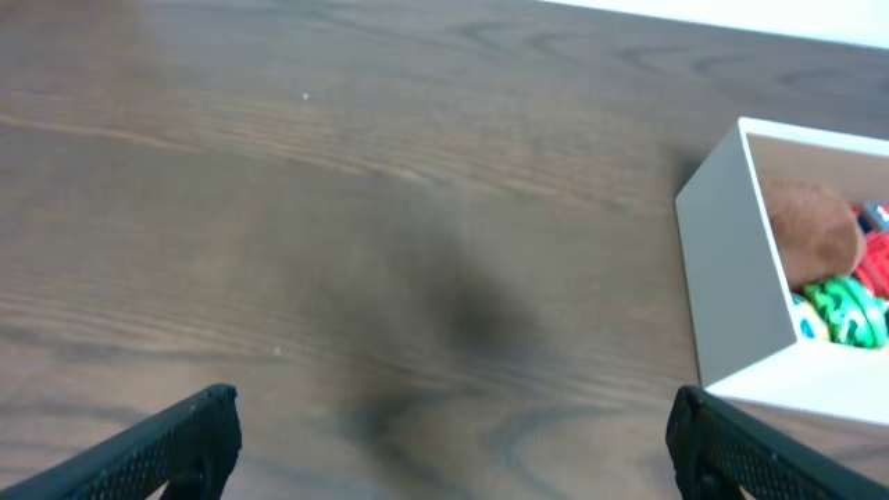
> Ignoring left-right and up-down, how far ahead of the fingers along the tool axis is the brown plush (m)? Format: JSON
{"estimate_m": 0.214}
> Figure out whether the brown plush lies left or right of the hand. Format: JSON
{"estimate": "right"}
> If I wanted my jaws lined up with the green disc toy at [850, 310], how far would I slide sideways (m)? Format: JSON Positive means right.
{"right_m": 0.262}
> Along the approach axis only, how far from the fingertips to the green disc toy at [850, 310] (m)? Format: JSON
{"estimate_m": 0.173}
